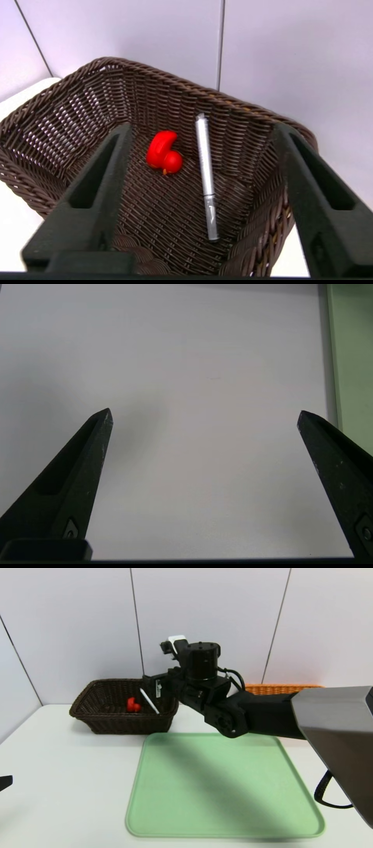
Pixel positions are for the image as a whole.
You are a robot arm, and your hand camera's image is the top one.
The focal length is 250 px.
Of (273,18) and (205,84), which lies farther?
(205,84)

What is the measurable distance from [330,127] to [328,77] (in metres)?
0.050

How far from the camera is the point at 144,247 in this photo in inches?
10.36

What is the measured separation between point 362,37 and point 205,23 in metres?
0.131

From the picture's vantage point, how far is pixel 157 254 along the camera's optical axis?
25.9cm

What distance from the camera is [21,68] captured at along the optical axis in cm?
47.9

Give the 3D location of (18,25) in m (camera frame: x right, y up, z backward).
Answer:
(-0.304, 0.207, -0.443)

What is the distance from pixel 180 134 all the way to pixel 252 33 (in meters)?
0.158

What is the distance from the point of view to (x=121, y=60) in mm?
343

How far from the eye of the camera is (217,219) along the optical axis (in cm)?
28.3

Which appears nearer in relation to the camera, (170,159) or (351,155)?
(351,155)

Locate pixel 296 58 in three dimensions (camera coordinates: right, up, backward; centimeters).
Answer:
(9.3, 6.9, -21.4)

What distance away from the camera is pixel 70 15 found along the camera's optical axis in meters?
0.366

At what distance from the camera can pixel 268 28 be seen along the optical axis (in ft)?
0.696

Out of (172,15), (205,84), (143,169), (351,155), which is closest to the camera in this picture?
(351,155)

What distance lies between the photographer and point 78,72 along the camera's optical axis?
32.7cm

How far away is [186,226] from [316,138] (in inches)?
6.40
